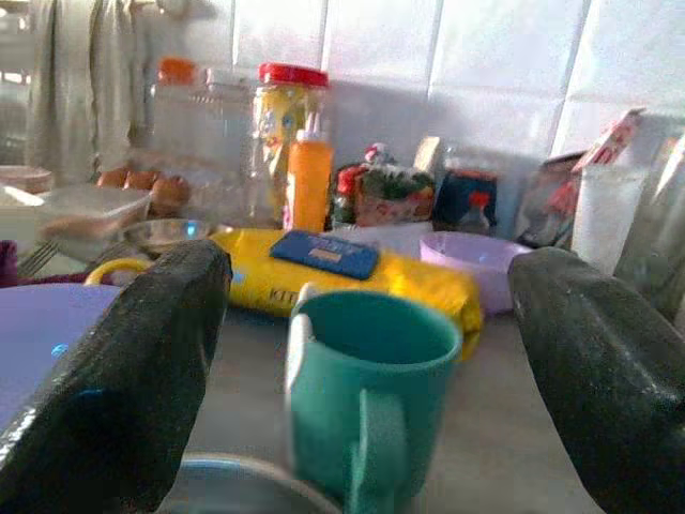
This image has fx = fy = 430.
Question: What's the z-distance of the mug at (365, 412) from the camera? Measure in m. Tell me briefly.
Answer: The mug at (365, 412) has a depth from the camera of 0.169m.

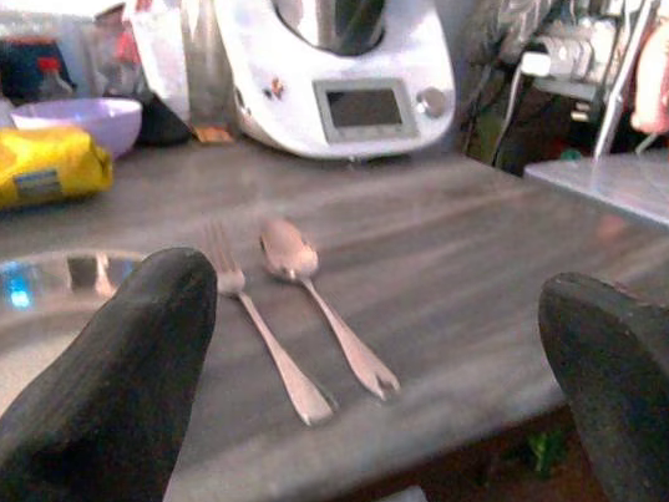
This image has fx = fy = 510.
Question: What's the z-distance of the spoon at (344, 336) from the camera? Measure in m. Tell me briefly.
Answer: The spoon at (344, 336) has a depth from the camera of 0.293m.

